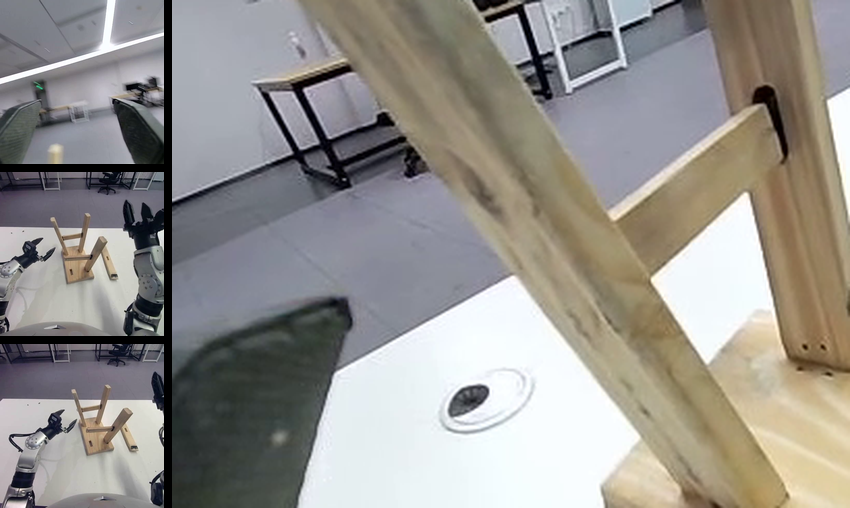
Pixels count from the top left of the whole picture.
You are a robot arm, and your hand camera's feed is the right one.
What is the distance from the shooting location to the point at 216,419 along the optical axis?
65mm

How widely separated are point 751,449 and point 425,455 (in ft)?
0.650

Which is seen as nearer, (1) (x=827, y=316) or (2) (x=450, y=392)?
(1) (x=827, y=316)

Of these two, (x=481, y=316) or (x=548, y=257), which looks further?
(x=481, y=316)

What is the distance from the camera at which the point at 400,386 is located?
0.410 m

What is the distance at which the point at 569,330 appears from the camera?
19.3cm

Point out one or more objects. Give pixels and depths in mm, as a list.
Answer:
- small round port (486, 401): 370 mm
- crossbar (693, 183): 204 mm

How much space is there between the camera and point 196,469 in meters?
0.062

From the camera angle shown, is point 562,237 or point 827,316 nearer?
point 562,237

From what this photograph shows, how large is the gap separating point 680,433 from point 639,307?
5.0 cm

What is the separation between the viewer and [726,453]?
0.196 m

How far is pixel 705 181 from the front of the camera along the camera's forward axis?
20.7 cm

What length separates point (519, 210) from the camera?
0.539 feet

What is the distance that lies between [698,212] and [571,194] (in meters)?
0.062

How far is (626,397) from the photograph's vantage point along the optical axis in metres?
0.200

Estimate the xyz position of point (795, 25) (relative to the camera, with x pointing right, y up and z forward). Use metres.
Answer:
(0.097, 0.078, 0.214)

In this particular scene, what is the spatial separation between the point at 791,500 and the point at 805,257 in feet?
0.317

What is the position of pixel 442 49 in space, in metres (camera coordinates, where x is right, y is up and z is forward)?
(-0.015, 0.046, 0.146)
